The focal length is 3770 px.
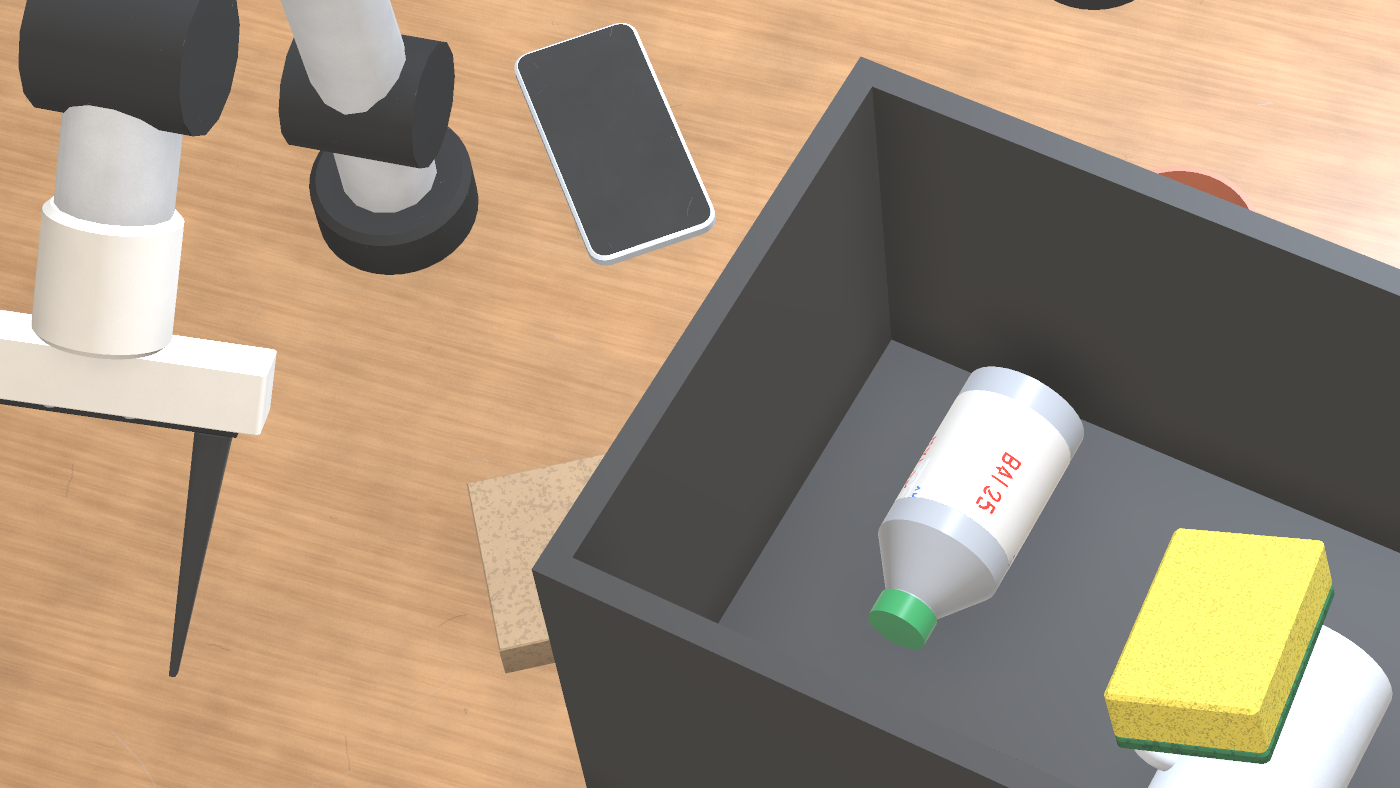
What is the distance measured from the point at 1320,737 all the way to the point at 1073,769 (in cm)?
13.2

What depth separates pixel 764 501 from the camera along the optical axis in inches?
71.78

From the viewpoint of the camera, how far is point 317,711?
6.002 feet

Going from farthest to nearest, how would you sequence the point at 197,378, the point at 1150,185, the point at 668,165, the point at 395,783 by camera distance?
the point at 668,165 > the point at 395,783 > the point at 1150,185 > the point at 197,378

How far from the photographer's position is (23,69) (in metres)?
1.527

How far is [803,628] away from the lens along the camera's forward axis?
71.95 inches

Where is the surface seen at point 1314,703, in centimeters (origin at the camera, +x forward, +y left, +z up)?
(170.0, -27.7, -13.9)

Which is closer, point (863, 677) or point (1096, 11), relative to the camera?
point (863, 677)

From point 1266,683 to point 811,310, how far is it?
0.290 m

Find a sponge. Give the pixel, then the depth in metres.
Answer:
(1220,645), 1.655 metres

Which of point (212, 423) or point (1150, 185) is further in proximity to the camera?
point (1150, 185)

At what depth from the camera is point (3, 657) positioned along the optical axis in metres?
1.860

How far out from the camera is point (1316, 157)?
1949 millimetres

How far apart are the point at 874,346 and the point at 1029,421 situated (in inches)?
4.45

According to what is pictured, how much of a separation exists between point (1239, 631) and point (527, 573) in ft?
1.197

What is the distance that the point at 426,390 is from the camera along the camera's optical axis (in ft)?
6.300

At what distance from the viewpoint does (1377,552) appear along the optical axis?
1.823 m

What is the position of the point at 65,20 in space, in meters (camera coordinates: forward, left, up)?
(1.518, 0.255, 0.150)
